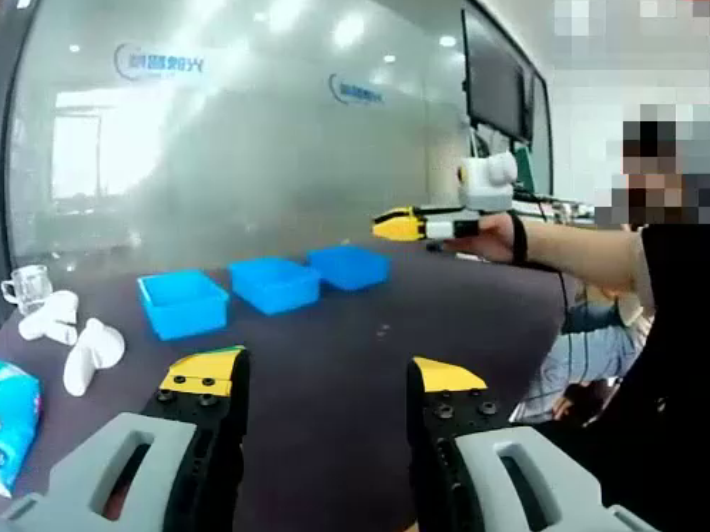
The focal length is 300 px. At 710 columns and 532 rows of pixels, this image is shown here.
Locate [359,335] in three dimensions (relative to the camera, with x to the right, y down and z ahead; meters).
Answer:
(0.008, 0.099, 0.421)

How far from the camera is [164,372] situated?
28.6 centimetres

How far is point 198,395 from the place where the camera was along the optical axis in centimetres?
7.7

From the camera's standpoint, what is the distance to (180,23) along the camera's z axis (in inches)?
18.47

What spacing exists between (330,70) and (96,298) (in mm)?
894

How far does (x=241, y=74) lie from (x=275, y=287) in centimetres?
57.2

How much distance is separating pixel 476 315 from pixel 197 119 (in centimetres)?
73.3

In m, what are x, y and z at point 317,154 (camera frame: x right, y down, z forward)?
(-0.110, -0.329, 0.851)

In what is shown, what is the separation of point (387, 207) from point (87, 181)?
0.965 m

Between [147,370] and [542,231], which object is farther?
[542,231]

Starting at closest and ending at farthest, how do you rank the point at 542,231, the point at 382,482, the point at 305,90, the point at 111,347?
the point at 382,482, the point at 111,347, the point at 542,231, the point at 305,90

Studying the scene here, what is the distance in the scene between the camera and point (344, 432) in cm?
24.2

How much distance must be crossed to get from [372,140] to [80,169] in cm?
90.2

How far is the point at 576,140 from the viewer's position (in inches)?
90.05

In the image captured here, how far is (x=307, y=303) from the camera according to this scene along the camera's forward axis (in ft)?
1.706

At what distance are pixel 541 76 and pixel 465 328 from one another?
319.1 centimetres

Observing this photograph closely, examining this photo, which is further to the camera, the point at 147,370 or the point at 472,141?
the point at 472,141

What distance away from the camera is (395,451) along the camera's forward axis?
21.9cm

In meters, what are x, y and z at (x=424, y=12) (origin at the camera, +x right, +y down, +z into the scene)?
(0.361, -1.175, 1.031)

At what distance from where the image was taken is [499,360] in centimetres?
34.5

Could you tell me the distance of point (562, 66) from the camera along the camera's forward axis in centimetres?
196.8

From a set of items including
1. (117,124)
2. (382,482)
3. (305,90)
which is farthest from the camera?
(305,90)

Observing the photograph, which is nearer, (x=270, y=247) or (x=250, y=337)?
(x=250, y=337)
